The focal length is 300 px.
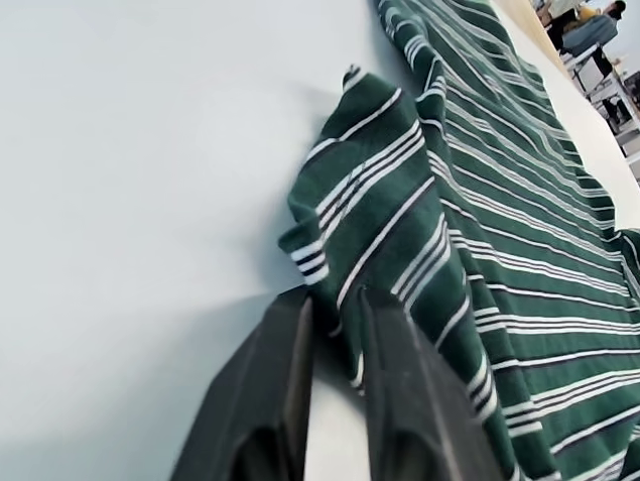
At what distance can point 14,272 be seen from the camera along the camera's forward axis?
68 millimetres

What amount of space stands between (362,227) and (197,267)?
0.056 m

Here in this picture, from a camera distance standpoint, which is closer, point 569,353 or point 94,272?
point 94,272

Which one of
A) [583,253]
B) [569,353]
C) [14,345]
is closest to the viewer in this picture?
[14,345]

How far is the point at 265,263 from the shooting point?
100mm

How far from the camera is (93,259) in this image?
0.253ft

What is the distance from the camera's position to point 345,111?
12.7cm

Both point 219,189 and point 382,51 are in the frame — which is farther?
point 382,51

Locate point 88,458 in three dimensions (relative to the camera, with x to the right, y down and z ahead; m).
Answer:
(-0.051, 0.048, 0.064)

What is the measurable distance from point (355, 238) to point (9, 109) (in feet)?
0.328

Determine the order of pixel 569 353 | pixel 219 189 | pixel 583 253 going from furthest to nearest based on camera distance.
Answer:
pixel 583 253
pixel 569 353
pixel 219 189

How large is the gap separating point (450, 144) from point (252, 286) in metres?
0.149

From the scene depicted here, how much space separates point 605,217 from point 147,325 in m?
0.423

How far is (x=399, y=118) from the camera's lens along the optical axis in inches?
5.16

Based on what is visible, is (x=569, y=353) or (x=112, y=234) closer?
(x=112, y=234)

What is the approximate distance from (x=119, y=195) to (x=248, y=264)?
39 millimetres

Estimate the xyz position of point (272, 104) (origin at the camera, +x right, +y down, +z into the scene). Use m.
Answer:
(-0.020, -0.056, 0.132)

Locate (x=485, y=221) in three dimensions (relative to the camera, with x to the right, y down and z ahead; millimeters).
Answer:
(95, -11, 175)

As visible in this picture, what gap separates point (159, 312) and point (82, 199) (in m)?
0.035

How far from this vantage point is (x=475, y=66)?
255mm

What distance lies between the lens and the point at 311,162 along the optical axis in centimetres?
11.6

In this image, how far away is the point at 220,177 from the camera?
0.104m

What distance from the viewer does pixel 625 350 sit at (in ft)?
0.670
